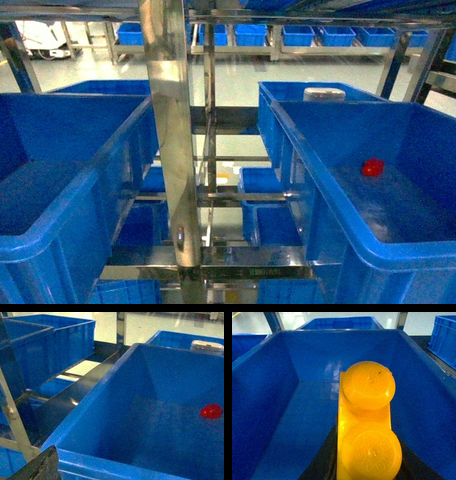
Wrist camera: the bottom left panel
estimated width of the red block at x=211, y=411: 0.06 m
estimated depth of the red block at x=211, y=411: 0.61 m
